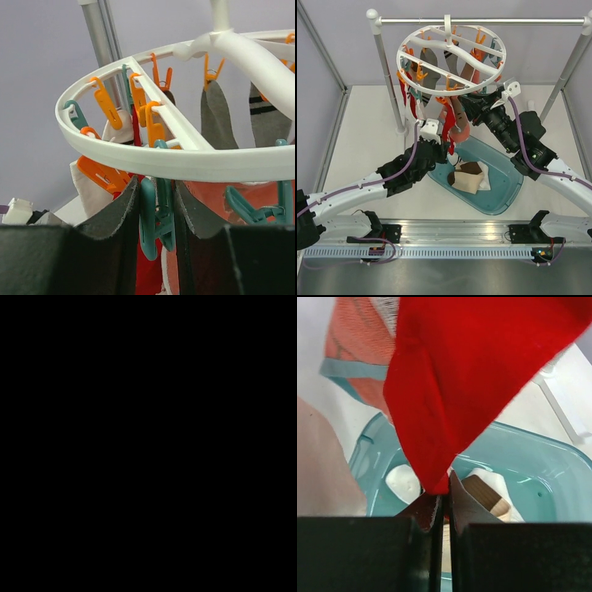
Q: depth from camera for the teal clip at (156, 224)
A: Roughly 13.6 centimetres
